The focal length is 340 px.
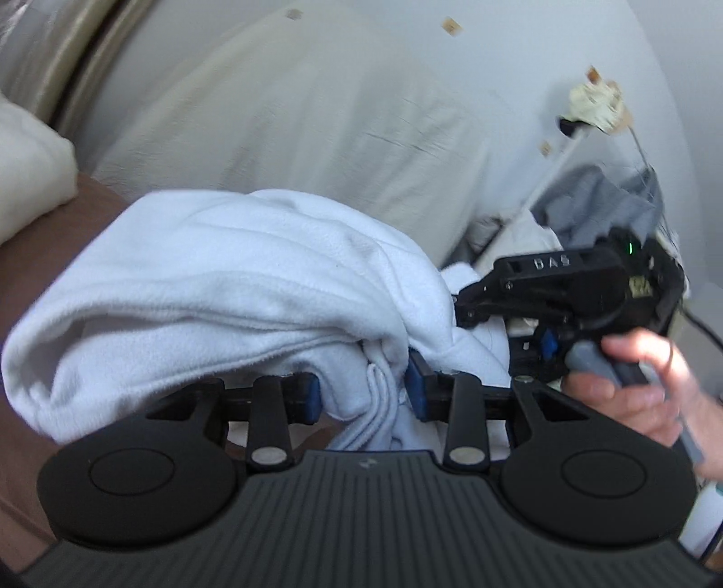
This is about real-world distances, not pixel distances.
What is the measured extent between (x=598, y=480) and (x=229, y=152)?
727 millimetres

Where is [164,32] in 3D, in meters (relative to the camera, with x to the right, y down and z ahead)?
(-0.541, -0.692, 0.583)

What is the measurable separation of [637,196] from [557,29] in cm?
71.0

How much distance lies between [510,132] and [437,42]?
40.2cm

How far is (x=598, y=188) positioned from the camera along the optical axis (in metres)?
1.17

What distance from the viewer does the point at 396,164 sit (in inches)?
29.96

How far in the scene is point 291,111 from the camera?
616 millimetres

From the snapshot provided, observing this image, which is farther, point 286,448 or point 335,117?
point 335,117

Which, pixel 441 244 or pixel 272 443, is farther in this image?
pixel 441 244

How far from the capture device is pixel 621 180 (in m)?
1.21

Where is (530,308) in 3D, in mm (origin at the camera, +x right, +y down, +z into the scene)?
(96, 10, 183)

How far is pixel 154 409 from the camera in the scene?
0.248 feet

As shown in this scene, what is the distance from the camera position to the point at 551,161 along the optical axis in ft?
3.65

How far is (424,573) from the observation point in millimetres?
36

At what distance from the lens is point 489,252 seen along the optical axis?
970 millimetres

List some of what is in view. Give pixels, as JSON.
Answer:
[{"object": "white pillow", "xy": [27, 172]}, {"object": "white fleece garment", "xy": [217, 290]}]

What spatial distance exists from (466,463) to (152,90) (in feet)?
3.03

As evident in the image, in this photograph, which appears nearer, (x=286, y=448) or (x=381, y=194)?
(x=286, y=448)
